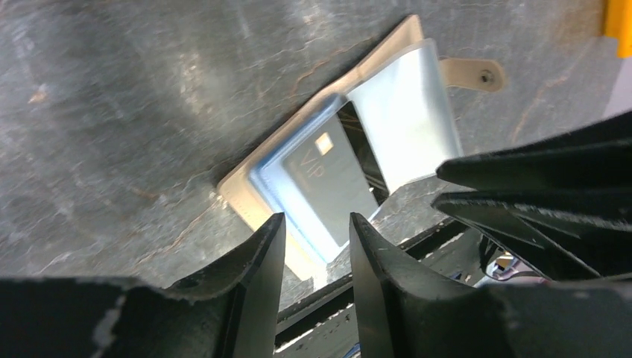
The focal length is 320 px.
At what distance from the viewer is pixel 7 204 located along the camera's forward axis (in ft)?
0.376

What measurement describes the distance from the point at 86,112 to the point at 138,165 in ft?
0.089

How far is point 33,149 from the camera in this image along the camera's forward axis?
11.4 cm

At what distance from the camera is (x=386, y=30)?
193 mm

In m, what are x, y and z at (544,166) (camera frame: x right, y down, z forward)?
(0.108, -0.007, 0.155)

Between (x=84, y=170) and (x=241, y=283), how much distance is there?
9.5 cm

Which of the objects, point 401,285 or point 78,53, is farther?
point 78,53

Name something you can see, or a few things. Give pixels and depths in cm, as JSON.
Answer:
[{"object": "table", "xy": [134, 112], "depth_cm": 12.9}]

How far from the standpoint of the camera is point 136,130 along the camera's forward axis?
131mm

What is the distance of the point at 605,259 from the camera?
0.149m

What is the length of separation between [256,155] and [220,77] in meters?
0.041

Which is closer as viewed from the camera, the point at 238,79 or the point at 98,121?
the point at 98,121

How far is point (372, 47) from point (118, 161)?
0.481 feet

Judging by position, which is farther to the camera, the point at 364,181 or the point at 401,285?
the point at 364,181

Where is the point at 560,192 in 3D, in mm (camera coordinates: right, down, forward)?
(105, 5, 141)

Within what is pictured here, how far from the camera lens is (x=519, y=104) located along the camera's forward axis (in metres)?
0.339

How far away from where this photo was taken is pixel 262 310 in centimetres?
8.3

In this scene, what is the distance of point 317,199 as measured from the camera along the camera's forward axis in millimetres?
190
